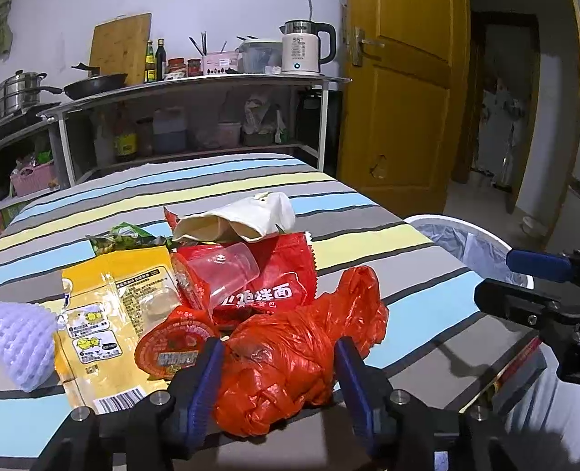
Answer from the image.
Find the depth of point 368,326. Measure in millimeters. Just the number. 132
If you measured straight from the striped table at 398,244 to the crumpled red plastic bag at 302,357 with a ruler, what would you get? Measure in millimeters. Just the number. 213
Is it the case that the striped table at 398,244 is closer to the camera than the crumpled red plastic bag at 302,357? no
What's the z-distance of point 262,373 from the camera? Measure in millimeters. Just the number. 99
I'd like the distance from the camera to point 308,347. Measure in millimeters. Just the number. 110
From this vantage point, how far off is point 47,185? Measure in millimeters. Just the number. 765
